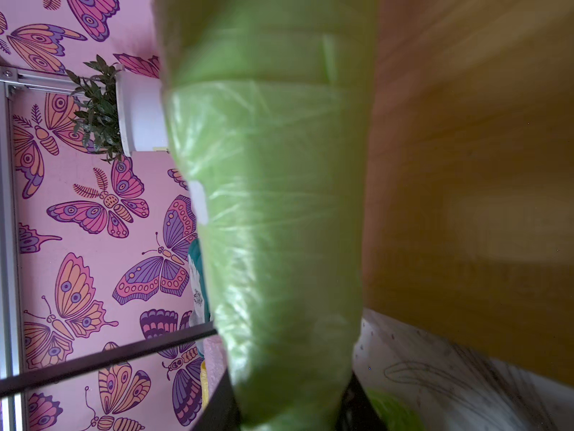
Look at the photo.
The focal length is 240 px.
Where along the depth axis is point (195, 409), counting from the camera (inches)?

27.8 inches

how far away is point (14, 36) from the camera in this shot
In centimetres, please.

44.2 centimetres

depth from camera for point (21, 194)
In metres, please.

0.544 metres

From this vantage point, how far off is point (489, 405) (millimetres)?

78 millimetres

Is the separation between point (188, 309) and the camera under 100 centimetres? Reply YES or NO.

YES

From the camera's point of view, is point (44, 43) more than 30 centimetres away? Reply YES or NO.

YES

